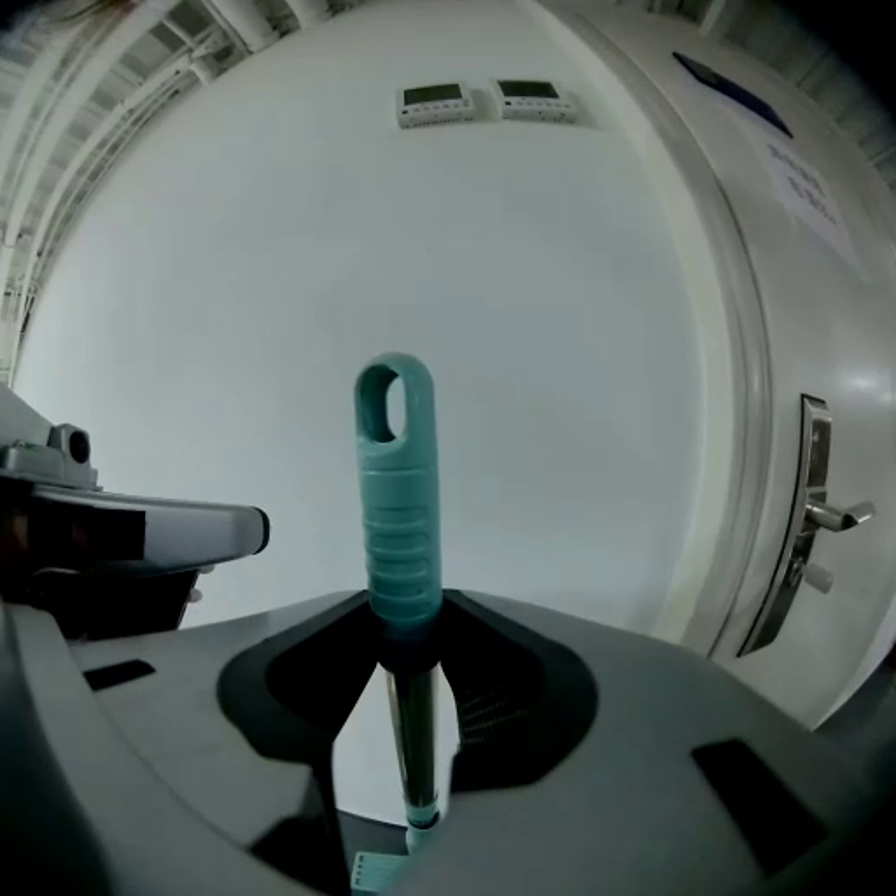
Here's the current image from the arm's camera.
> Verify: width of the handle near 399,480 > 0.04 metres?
no
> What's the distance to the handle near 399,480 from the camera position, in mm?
75 millimetres
